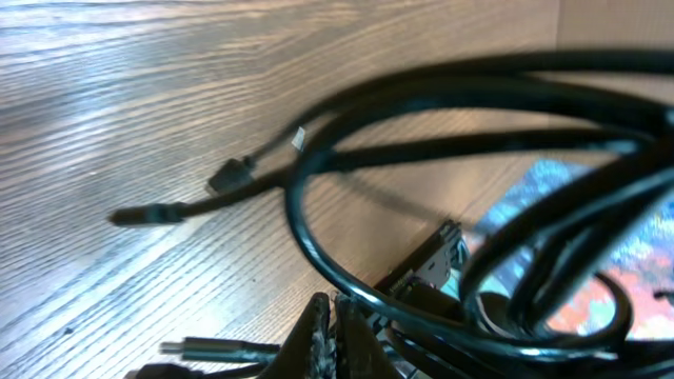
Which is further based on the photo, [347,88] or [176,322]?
[347,88]

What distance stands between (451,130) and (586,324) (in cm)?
80.4

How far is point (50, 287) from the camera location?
0.637 ft

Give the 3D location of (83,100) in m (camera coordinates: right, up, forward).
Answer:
(-0.139, 0.049, 0.185)

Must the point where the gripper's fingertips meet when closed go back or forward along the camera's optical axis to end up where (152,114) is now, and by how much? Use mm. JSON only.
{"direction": "forward", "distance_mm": 114}

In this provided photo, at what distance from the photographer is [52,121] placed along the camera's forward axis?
178mm

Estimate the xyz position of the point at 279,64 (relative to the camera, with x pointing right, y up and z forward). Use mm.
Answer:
(-45, 96, 262)

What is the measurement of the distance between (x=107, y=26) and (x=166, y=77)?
0.124 ft

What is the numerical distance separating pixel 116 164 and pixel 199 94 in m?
0.07

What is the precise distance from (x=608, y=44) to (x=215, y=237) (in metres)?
0.73

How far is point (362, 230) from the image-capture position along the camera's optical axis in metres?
0.38

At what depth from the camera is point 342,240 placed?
35.8 cm

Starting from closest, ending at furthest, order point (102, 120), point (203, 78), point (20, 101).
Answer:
point (20, 101) < point (102, 120) < point (203, 78)

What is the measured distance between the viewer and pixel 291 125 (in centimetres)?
28.1

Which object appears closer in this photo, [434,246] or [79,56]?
[79,56]

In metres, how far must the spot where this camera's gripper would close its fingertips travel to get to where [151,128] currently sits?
0.18

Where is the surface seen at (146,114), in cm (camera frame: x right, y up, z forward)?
(-11.7, 4.6, 20.8)

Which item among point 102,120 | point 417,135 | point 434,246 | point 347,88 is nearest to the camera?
point 102,120

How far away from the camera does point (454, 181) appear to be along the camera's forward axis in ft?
1.63

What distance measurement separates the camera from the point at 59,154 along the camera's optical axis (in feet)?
0.60

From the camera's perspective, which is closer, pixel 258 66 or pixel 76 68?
pixel 76 68

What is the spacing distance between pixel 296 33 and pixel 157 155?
0.14 m

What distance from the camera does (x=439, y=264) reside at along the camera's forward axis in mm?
464

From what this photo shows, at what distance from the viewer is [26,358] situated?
0.20 meters

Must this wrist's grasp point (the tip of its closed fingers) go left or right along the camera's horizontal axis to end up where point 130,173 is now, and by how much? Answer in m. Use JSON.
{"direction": "left", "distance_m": 0.127}

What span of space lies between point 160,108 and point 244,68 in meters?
0.07

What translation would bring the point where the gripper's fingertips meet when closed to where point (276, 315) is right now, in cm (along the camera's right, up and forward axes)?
(-5.6, -8.3, 22.4)
